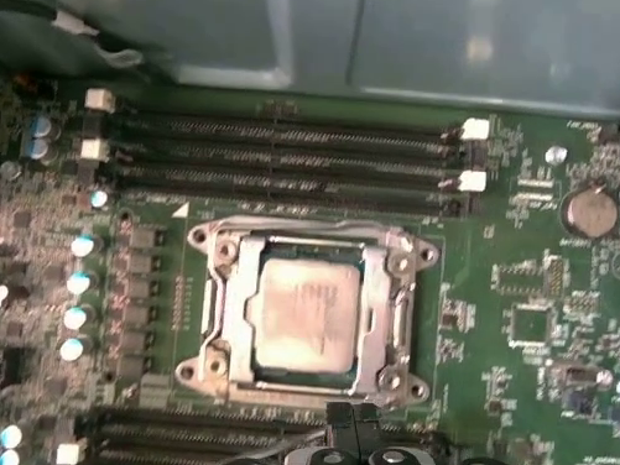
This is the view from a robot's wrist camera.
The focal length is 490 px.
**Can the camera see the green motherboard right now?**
yep

